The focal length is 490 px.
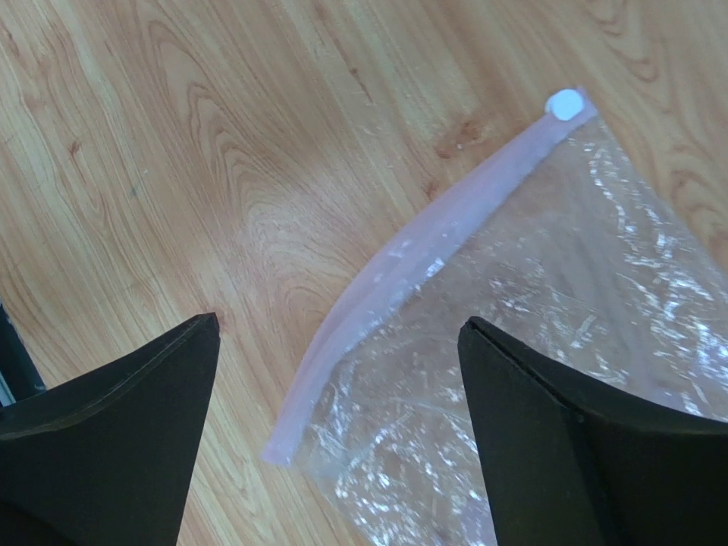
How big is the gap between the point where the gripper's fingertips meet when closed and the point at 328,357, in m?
0.130

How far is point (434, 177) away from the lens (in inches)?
10.51

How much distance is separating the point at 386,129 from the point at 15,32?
227 mm

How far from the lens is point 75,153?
0.906 feet

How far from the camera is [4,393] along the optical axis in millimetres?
293

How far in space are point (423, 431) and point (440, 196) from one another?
0.130m

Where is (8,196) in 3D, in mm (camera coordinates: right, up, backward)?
(-214, 46, -280)

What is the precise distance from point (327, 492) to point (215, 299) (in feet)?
0.420

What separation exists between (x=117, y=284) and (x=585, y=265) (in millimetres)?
263

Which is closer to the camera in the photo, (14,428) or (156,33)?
(14,428)

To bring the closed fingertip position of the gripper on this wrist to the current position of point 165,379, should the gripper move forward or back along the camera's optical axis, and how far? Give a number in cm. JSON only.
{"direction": "back", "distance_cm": 4.6}

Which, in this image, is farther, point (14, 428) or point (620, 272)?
point (620, 272)

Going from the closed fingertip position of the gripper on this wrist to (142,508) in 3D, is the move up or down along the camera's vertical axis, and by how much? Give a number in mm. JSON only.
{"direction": "down", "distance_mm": 29}

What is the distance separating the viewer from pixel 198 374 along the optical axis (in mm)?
127

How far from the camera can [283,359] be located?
27.6 cm

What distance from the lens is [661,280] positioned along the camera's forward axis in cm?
26.4

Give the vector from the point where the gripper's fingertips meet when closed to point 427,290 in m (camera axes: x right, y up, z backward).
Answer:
(0.043, 0.007, -0.121)

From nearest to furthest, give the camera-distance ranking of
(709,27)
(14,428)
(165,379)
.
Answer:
1. (14,428)
2. (165,379)
3. (709,27)

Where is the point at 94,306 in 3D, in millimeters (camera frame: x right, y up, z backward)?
(-160, -20, -280)

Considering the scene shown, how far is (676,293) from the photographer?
10.39 inches

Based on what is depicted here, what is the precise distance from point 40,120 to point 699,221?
37.1 centimetres

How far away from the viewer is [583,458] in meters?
0.075

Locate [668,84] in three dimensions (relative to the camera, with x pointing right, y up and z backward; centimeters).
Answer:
(15.7, 9.7, -25.9)

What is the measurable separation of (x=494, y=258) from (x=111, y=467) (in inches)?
8.77

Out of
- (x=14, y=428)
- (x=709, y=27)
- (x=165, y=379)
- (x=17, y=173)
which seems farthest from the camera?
(x=17, y=173)

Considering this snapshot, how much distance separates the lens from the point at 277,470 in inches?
11.02
